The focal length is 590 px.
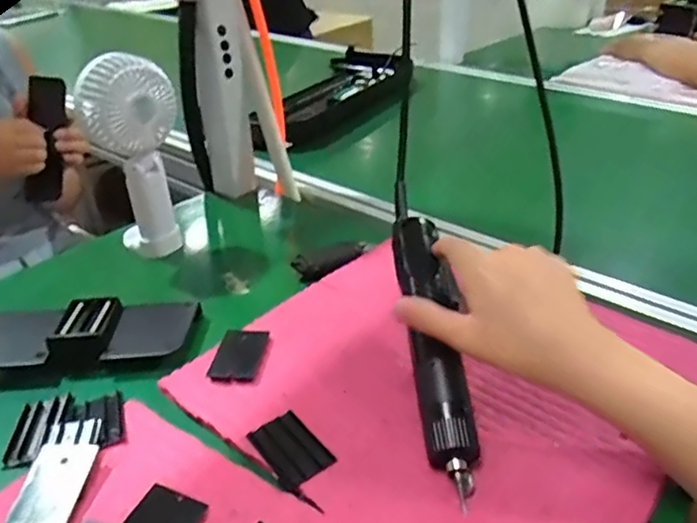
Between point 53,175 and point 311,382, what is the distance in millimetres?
543

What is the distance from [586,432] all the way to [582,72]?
3.265ft

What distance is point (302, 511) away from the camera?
1.145 feet

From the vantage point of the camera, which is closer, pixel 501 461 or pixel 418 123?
pixel 501 461

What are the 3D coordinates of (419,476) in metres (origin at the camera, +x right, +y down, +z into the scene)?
(0.044, 0.134, 0.364)

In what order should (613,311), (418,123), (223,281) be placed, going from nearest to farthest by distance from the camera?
1. (613,311)
2. (223,281)
3. (418,123)

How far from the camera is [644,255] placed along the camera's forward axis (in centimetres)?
118.3

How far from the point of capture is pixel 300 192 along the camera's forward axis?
749 millimetres

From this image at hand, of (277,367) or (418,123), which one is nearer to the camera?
(277,367)

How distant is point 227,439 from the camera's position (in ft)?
1.318

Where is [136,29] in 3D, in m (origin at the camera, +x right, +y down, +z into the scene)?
(-0.745, -0.818, 2.132)

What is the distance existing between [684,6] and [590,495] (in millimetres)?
1487

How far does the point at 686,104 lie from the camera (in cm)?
101.5

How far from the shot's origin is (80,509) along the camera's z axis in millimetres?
352

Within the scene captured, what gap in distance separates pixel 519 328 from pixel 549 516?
0.110 metres

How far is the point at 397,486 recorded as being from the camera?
359 mm

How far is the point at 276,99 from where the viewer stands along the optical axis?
710mm

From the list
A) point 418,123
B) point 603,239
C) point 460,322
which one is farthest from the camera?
point 418,123

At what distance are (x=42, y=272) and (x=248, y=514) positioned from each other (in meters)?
0.370

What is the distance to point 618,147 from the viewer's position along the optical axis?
42.34 inches

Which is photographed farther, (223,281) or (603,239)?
(603,239)

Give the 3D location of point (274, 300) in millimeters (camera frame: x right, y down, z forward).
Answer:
(-68, 37, 548)

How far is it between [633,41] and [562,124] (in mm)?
373
